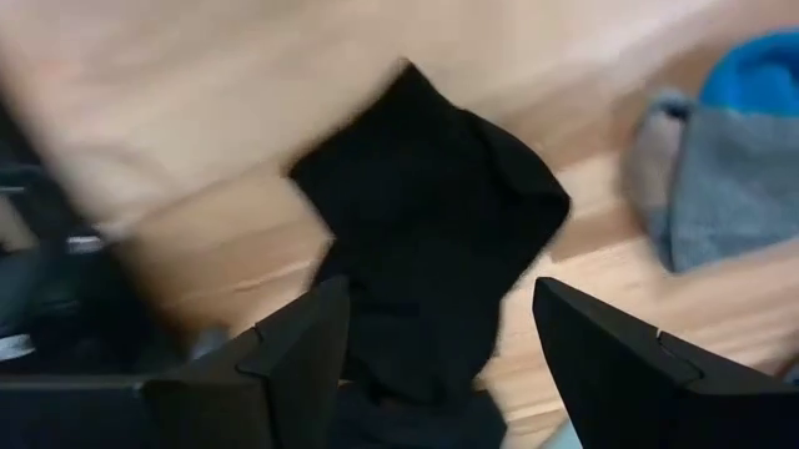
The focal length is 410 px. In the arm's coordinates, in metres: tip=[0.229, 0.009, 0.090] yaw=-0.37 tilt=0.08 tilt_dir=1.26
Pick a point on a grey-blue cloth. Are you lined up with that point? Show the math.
Grey-blue cloth: at (712, 170)
Where the gripper would land: (424, 217)
Gap right in the picture: about 0.126 m
Gap up in the picture: about 0.024 m
Picture right, in the arm's axes = (cos(yaw), sin(yaw)) = (cos(-0.37), sin(-0.37)) = (0.932, -0.362)
Picture up, in the arm's axes = (-sin(yaw), cos(yaw)) = (0.362, 0.932)
Move = gap right * picture right + gap up * picture up = 0.126 * (0.932, -0.362) + 0.024 * (0.362, 0.932) = (0.126, -0.023) m
New position = tip + move = (0.229, 0.009) + (0.126, -0.023) = (0.355, -0.014) m
Length of the move = sqrt(0.126^2 + (-0.023)^2) = 0.128 m
Lined up (within 0.02 m)? 0.128 >= 0.02, so no
